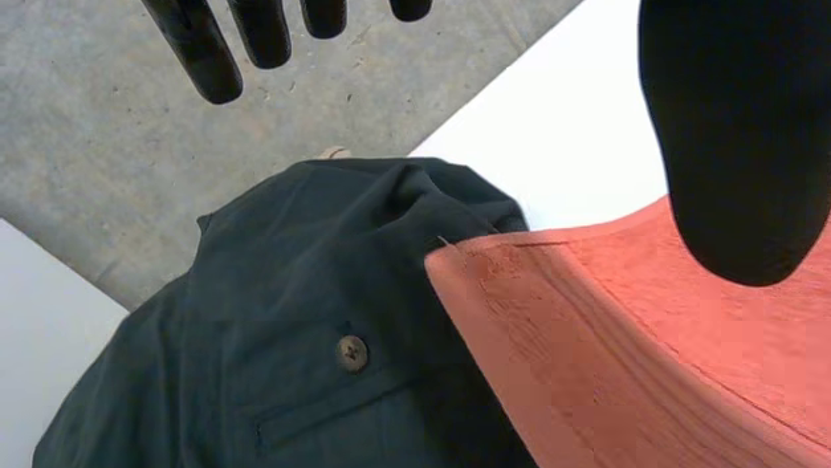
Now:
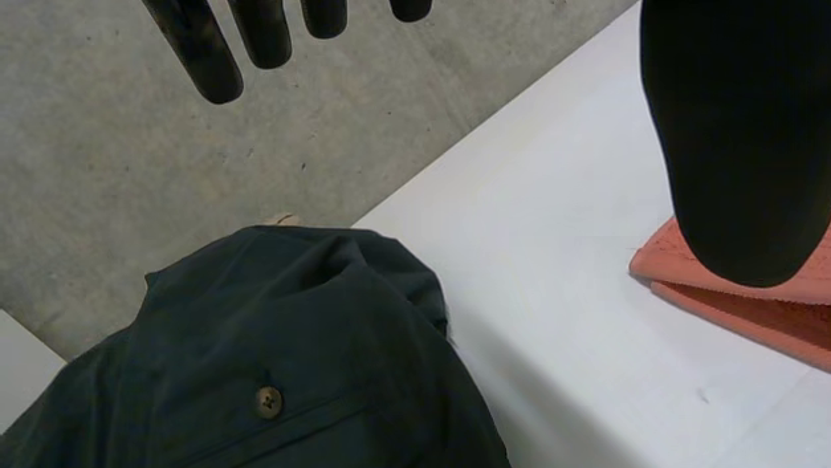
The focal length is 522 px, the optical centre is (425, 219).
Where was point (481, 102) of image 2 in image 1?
[539, 15]
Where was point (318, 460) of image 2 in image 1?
[415, 417]
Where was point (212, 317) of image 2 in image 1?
[276, 260]
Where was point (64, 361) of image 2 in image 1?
[126, 311]
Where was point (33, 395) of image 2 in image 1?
[101, 345]
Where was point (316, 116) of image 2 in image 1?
[359, 40]
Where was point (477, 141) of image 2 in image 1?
[538, 58]
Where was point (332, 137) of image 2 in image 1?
[377, 63]
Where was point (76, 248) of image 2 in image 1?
[124, 196]
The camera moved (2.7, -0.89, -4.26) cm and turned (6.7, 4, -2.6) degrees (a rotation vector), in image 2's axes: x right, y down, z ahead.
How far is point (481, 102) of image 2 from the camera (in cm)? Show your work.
Same point in image 1: (539, 15)
Lens distortion: small
With the camera's turn undone = (539, 15) rotated by (-6.7, -4, 2.6) degrees = (505, 89)
Disparity in x = 505 - 481 = 24 px
Pixels from centre = 505 - 425 = 80 px
Depth = (focal length * move right - pixels from centre * move ahead) / disparity = (522 * 2.7 - 80 * (-4.26)) / 24 = (1409.4 - (-340.8)) / 24 = 1750.2 / 24 = 72.9 cm
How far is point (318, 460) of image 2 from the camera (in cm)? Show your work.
Same point in image 1: (415, 417)
Lens distortion: small
With the camera's turn undone = (415, 417) rotated by (-6.7, -4, 2.6) degrees = (366, 490)
Disparity in x = 366 - 318 = 48 px
Pixels from centre = 366 - 425 = -59 px
Depth = (focal length * move right - pixels from centre * move ahead) / disparity = (522 * 2.7 - (-59) * (-4.26)) / 48 = (1409.4 - 251.34) / 48 = 1158.06 / 48 = 24.1 cm
